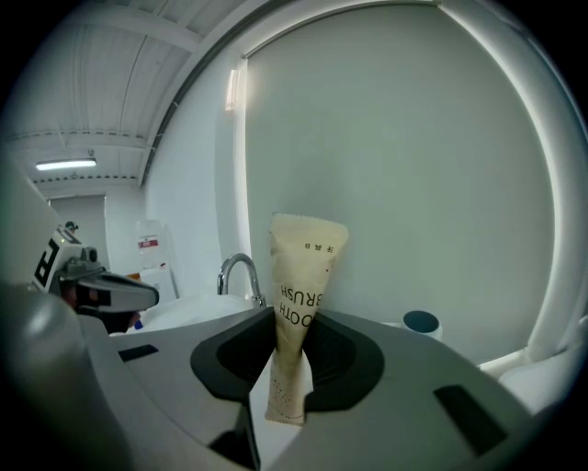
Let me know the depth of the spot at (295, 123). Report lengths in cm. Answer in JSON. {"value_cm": 48.1}
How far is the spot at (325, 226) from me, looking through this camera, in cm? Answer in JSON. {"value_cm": 8.3}
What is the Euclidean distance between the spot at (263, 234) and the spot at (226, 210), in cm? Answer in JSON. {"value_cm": 19.8}
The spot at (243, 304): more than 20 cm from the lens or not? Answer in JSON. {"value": true}
